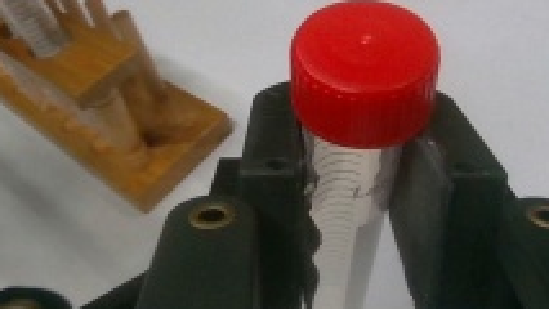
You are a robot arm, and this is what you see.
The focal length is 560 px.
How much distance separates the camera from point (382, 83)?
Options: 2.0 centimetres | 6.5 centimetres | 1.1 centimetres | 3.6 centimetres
6.5 centimetres
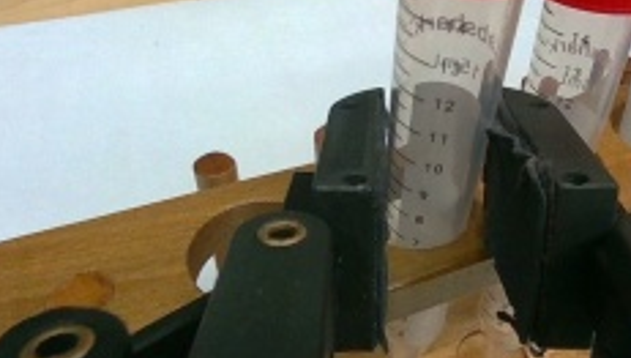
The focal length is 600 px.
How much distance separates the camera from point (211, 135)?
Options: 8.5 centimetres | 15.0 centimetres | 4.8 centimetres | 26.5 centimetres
26.5 centimetres
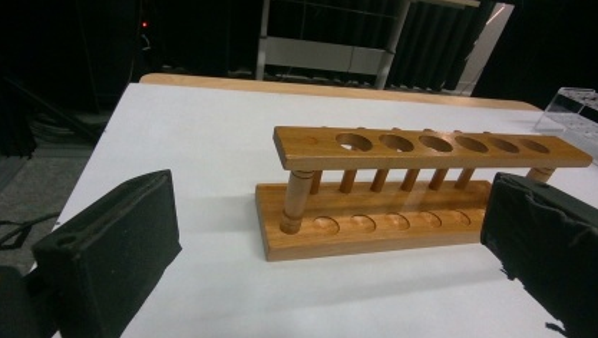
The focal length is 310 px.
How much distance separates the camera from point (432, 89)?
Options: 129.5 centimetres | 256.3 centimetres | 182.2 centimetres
256.3 centimetres
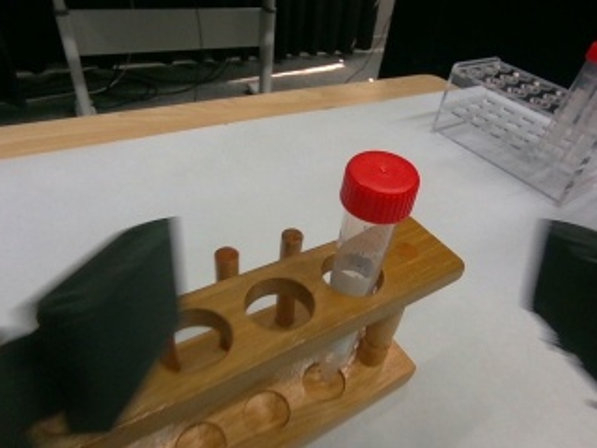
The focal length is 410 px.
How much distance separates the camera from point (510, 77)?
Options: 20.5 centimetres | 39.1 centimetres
39.1 centimetres
